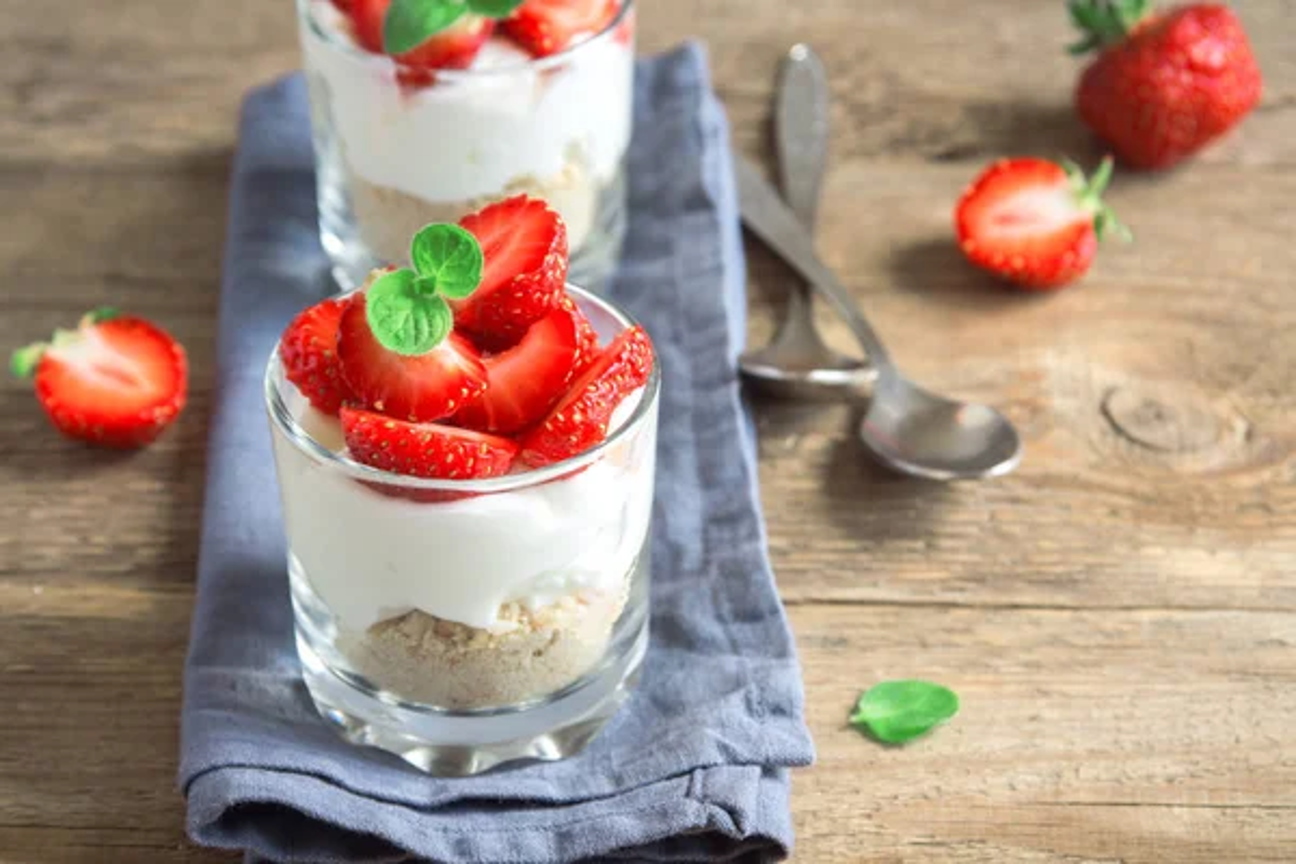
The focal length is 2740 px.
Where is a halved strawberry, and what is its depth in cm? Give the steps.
Location: (424, 448)
Opposite edges: (342, 433), (510, 463)
Size in the image = sqrt((510 - 342)**2 + (463 - 433)**2) = 171 px
Actual size ~ 3.1 cm
Depth = focal length * actual size / size in the image = 2740 * 3.1 / 171 = 49.7 cm
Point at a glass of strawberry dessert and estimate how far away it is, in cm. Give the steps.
Location: (469, 495)
Opposite edges: (465, 772), (469, 214)
Size in the image = sqrt((469 - 465)**2 + (772 - 214)**2) = 558 px
Actual size ~ 10.4 cm
Depth = focal length * actual size / size in the image = 2740 * 10.4 / 558 = 51.1 cm
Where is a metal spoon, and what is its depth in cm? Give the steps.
Location: (800, 193)
Opposite edges: (800, 46), (804, 396)
Size in the image = sqrt((804 - 800)**2 + (396 - 46)**2) = 350 px
Actual size ~ 9.0 cm
Depth = focal length * actual size / size in the image = 2740 * 9.0 / 350 = 70.5 cm
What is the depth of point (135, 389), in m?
0.617
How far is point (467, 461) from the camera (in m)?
0.493
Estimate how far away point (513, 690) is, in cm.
52.6
